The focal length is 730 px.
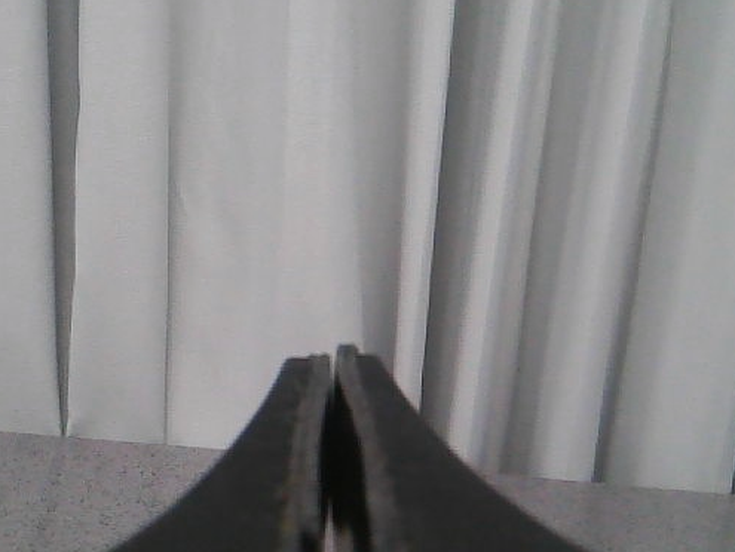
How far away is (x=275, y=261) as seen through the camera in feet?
2.180

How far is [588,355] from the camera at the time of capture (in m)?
0.712

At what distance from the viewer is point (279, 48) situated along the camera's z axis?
638 millimetres

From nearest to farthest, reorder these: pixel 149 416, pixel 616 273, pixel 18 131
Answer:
pixel 18 131 < pixel 149 416 < pixel 616 273

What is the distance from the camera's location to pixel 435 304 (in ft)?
2.361

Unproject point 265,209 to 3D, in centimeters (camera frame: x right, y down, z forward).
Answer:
(-9.4, -6.1, 66.1)

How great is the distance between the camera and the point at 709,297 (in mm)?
715

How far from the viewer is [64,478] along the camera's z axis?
579 mm

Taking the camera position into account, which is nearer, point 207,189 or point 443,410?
point 207,189

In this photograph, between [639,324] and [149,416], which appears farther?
[639,324]

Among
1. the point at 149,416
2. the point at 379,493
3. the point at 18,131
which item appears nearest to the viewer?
the point at 379,493

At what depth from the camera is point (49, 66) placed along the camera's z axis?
61.9 centimetres

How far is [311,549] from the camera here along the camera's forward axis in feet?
0.259

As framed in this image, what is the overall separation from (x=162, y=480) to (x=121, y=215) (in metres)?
0.225

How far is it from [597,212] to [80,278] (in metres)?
0.472

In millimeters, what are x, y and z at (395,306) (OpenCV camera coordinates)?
(27, 29, 694)

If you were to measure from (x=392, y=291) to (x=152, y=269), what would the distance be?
0.223 meters

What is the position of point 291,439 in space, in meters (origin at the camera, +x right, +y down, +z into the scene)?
(-0.009, 0.020, 0.090)

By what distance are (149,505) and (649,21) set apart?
58.8 centimetres

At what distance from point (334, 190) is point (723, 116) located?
14.65 inches

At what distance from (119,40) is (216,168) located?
0.449 feet

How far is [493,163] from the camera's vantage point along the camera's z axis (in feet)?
2.244

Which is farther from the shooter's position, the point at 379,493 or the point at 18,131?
the point at 18,131
